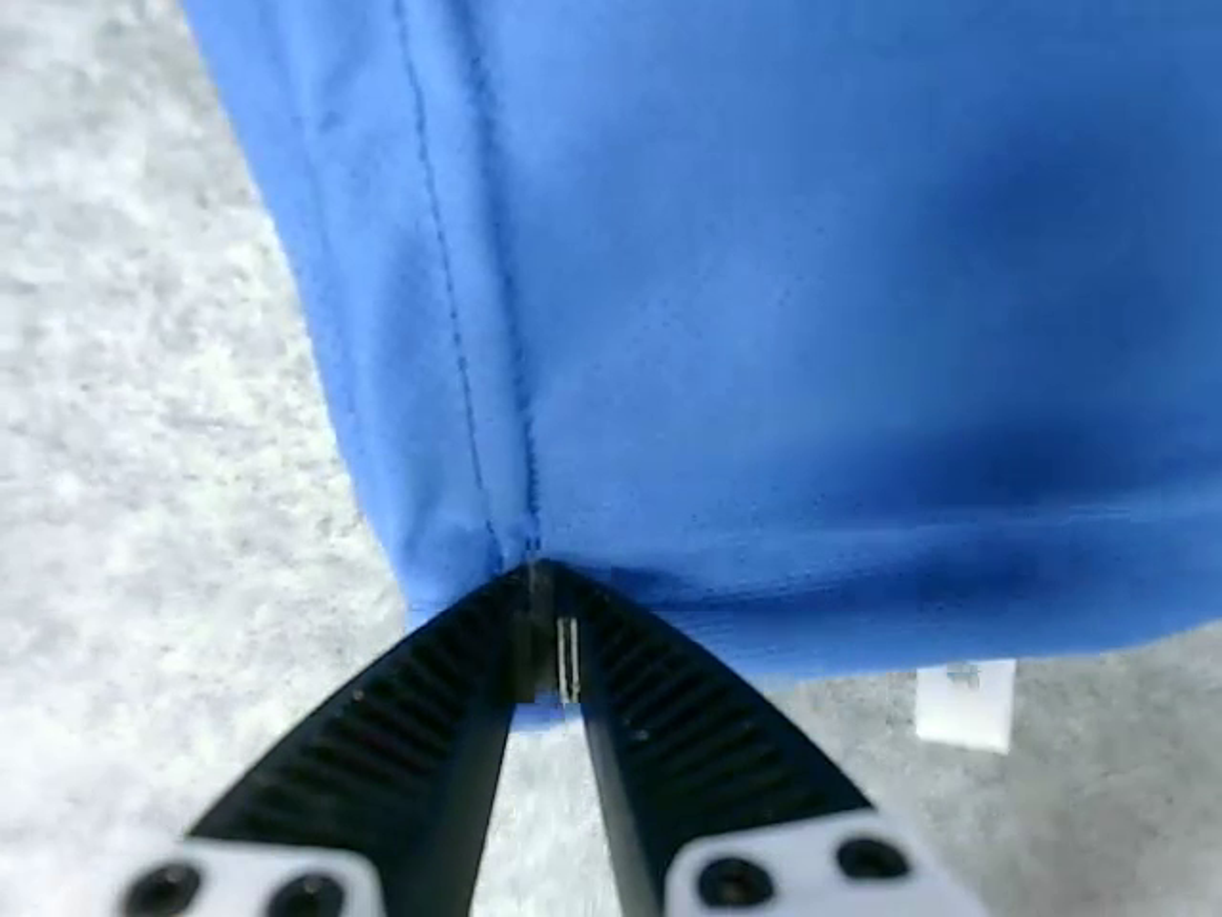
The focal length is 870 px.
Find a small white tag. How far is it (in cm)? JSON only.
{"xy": [961, 700], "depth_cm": 14.2}
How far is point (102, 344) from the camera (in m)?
0.107
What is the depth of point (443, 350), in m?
0.104
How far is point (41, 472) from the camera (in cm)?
11.7
